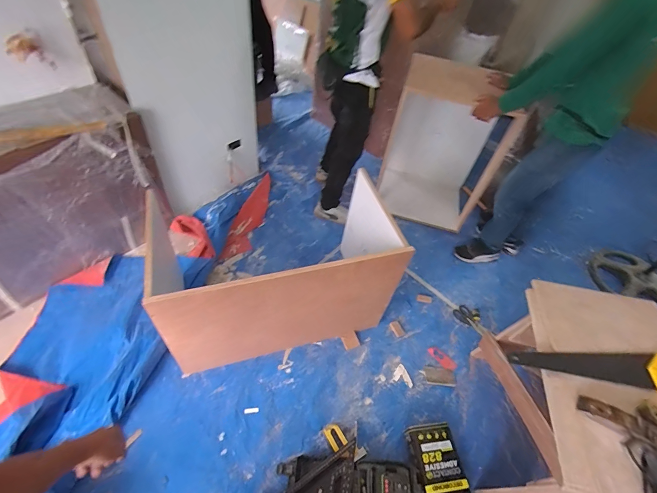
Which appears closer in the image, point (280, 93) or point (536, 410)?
point (536, 410)

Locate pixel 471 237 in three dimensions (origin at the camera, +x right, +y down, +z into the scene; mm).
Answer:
(853, -51, 1996)

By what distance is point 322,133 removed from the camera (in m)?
2.558

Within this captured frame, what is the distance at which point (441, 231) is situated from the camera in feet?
6.626

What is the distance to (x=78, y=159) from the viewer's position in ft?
4.119

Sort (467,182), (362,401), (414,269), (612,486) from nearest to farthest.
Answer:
(612,486)
(362,401)
(414,269)
(467,182)

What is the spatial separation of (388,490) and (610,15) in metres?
1.820

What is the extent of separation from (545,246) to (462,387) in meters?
1.134

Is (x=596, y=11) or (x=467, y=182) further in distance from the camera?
(x=467, y=182)

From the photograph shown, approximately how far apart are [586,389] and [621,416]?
0.096m

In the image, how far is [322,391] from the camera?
138.7 centimetres

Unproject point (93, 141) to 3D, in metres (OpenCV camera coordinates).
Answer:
(-0.877, -0.392, 1.250)

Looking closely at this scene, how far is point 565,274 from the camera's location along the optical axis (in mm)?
1964

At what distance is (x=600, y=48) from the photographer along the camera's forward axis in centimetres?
121.4

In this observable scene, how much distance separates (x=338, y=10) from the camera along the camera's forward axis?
1.319 metres

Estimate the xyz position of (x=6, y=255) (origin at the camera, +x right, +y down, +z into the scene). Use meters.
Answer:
(-1.254, 0.033, 1.304)

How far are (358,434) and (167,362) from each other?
0.804m

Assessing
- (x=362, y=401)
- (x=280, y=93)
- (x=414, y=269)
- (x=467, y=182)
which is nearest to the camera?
(x=362, y=401)

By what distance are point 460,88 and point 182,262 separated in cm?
168.4

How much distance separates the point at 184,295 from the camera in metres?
0.970

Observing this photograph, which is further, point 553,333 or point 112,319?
point 112,319

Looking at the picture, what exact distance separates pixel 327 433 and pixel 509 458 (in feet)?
2.330

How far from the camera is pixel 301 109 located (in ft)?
8.730
